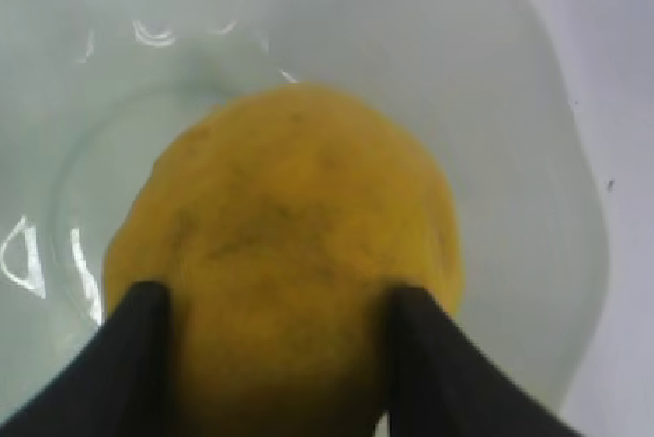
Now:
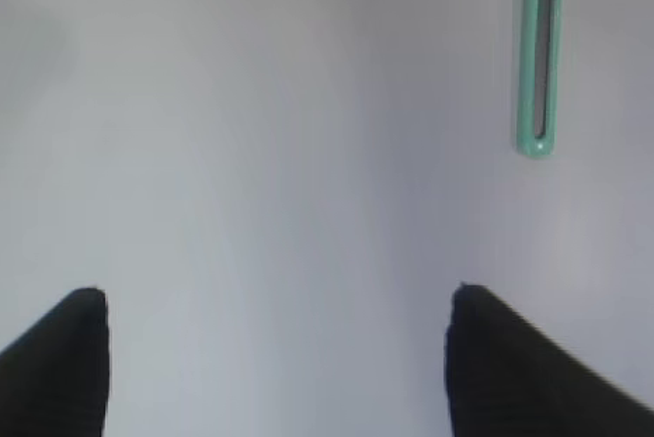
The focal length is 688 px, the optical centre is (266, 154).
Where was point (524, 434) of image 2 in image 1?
on the gripper
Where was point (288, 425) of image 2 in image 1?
out of view
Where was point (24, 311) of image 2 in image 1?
out of view
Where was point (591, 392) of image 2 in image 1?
on the gripper
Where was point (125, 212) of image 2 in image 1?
out of view
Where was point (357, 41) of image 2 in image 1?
out of view
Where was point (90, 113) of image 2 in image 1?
out of view
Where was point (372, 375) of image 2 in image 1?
out of view
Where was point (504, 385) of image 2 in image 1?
on the gripper
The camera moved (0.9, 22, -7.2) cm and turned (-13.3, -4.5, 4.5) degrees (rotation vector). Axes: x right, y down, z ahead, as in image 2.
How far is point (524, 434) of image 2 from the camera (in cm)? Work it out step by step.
Match in image 1: it moves with the camera, so can't triangulate
Depth ≈ 8.9 cm
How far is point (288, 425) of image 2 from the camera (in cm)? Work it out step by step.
Match in image 1: out of view, so can't triangulate
Depth ≈ 33.6 cm
